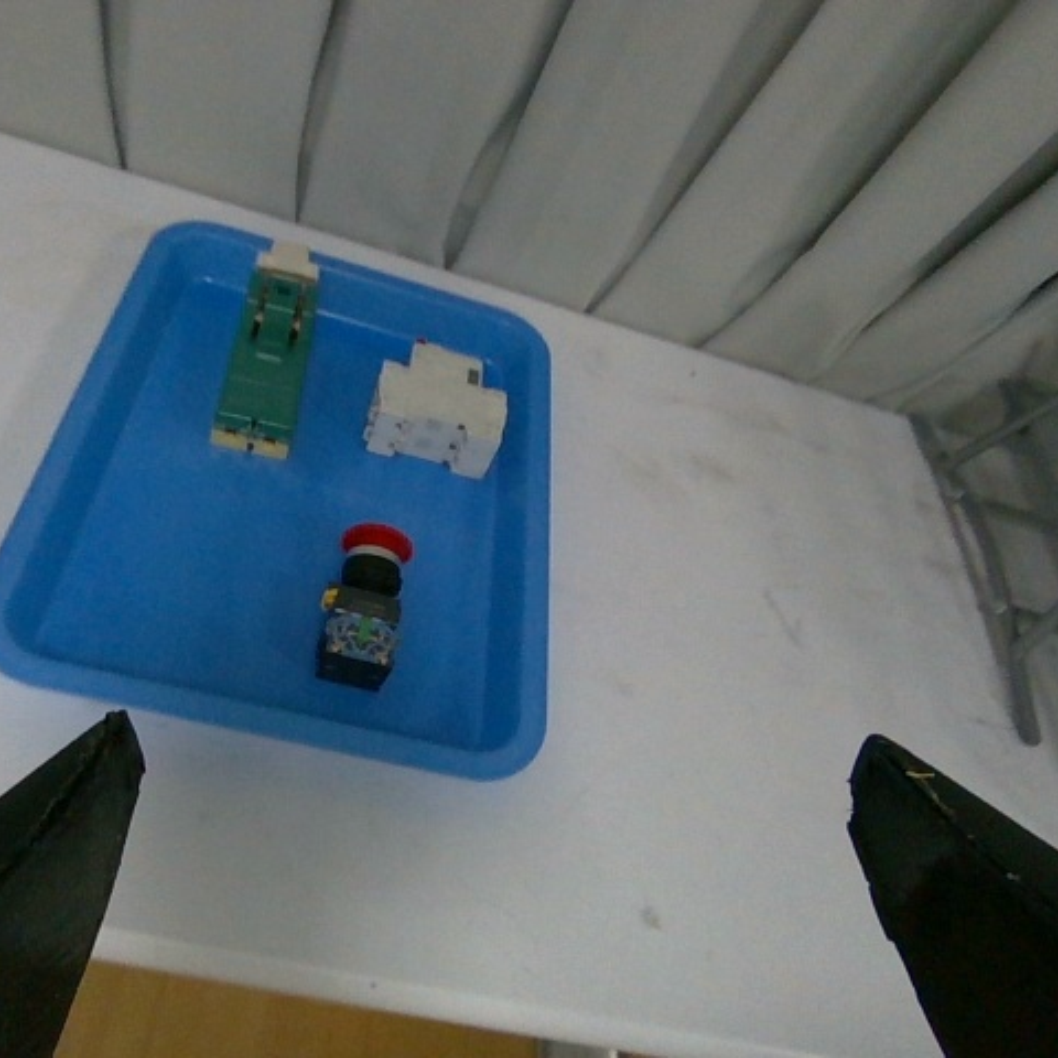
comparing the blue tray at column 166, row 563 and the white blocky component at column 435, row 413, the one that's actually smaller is the white blocky component.
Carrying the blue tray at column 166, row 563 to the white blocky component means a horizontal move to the right in the frame.
